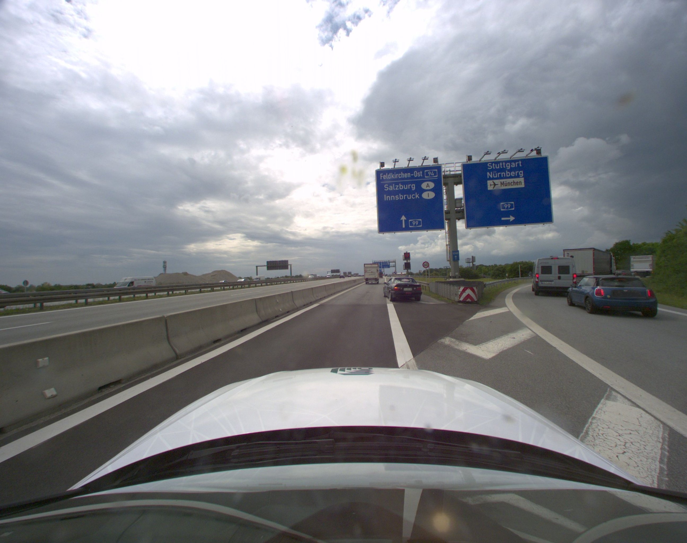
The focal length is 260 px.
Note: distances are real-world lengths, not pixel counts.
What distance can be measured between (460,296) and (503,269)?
5076 centimetres

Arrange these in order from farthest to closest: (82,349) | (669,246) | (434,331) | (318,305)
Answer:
(669,246) → (318,305) → (434,331) → (82,349)

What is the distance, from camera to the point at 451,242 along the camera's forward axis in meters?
22.4

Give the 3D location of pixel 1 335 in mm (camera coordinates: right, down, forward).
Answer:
(-10003, 1848, 7417)

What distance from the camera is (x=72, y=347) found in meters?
3.36

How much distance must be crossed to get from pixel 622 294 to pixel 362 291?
15895mm

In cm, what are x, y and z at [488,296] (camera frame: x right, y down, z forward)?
(807, 151, 1482)

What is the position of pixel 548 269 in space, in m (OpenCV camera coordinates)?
(13.62, -0.04, 17.47)

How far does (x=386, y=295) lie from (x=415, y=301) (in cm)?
270

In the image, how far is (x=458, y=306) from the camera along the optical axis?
1138 centimetres

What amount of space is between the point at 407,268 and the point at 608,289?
2022 inches

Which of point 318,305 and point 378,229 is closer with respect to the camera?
point 318,305

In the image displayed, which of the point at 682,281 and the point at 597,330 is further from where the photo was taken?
the point at 682,281

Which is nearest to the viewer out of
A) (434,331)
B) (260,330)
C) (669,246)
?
(434,331)

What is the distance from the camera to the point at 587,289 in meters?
10.0

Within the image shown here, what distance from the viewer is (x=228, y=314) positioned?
6.78m

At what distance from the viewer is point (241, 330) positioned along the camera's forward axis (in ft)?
23.0

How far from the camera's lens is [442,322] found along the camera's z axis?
7744 millimetres

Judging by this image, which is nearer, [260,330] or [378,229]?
[260,330]

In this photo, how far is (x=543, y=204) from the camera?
2123 cm

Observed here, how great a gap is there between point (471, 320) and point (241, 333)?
6800mm

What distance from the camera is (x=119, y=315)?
10940 mm

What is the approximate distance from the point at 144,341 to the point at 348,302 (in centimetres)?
1017
